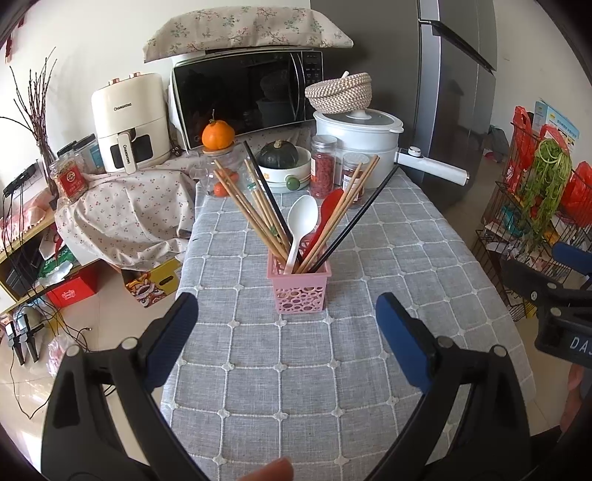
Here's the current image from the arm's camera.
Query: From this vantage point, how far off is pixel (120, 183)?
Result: 516 millimetres
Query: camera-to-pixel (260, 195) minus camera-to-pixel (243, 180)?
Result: -318 millimetres
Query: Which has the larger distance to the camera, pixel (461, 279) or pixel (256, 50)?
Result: pixel (256, 50)
